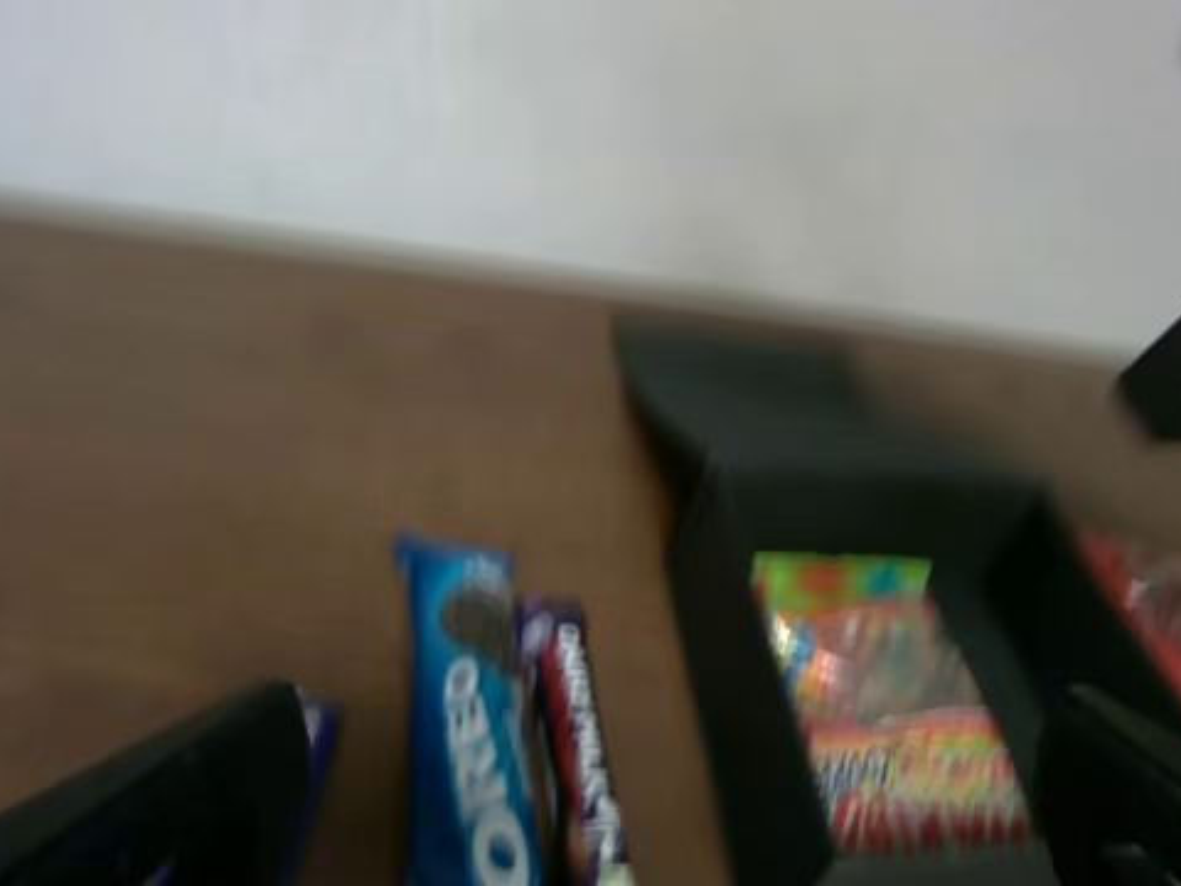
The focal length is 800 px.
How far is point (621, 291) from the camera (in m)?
0.62
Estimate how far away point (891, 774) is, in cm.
34.0
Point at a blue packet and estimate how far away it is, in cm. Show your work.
Position in the image: (471, 788)
Opposite edges: (413, 713), (523, 709)
Size in the image = √((523 − 413)² + (713 − 709)²) = 110 px
True size ≈ 4.1 cm
Distance = focal length × true size ÷ size in the image = 800 × 4.1 ÷ 110 = 29.8 cm
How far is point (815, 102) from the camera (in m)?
0.58
